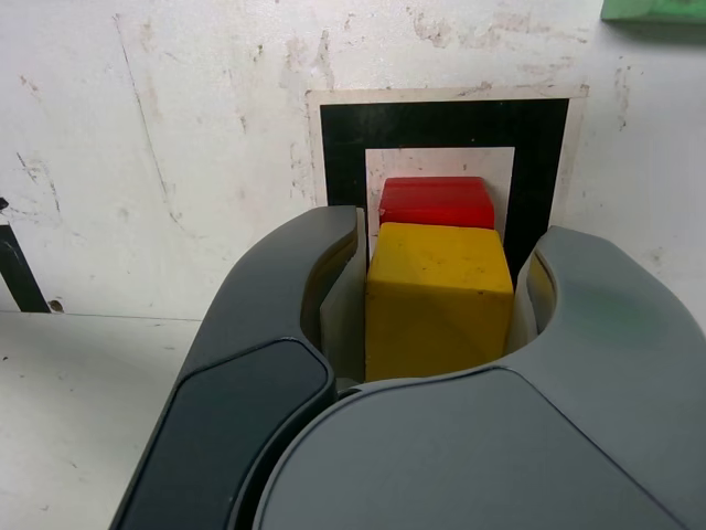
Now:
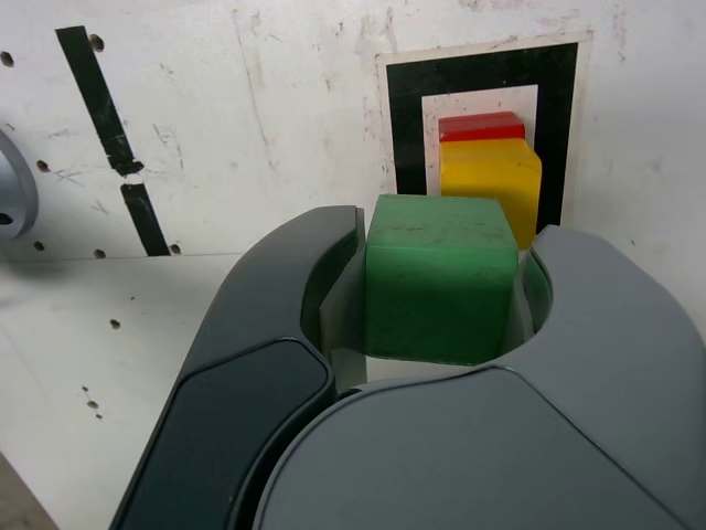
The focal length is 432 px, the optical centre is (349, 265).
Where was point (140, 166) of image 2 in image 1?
[4, 203]
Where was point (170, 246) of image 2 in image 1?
[49, 302]
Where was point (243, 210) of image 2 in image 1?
[139, 267]
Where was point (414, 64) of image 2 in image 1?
[356, 107]
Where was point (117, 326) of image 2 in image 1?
out of view
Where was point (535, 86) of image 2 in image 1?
[511, 149]
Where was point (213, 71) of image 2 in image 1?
[92, 92]
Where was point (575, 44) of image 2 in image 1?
[565, 101]
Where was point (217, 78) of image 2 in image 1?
[98, 103]
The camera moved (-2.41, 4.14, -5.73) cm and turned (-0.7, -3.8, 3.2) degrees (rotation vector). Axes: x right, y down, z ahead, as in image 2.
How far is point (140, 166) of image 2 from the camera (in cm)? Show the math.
Match in image 1: (4, 203)
Lens distortion: small
Corrected for the turn = (4, 203) rotated by (0.7, 3.8, -3.2) degrees = (45, 218)
Shift in x = 45 - 140 = -95 px
Pixels from centre = 45 - 349 = -304 px
Depth = (focal length × move right - pixels from centre × move ahead) / shift = (432 × (-2.41) - (-304) × (-5.73)) / (-95) = (-1041.12 - 1741.92) / (-95) = -2783.04 / (-95) = 29.3 cm
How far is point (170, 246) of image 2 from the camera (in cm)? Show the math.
Match in image 1: (49, 302)
Lens distortion: small
Corrected for the turn = (49, 302) rotated by (0.7, 3.8, -3.2) degrees = (92, 310)
Shift in x = 92 - 170 = -78 px
Pixels from centre = 92 - 349 = -257 px
Depth = (focal length × move right - pixels from centre × move ahead) / shift = (432 × (-2.41) - (-257) × (-5.73)) / (-78) = (-1041.12 - 1472.61) / (-78) = -2513.73 / (-78) = 32.2 cm
